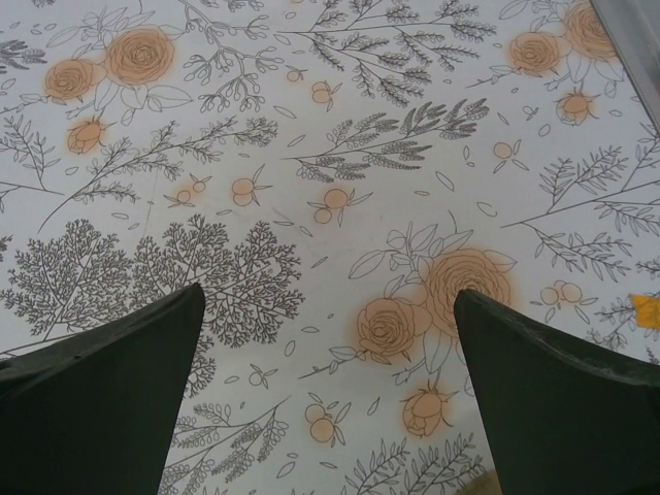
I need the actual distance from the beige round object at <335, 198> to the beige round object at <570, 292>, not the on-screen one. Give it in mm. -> 120
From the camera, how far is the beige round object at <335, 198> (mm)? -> 203
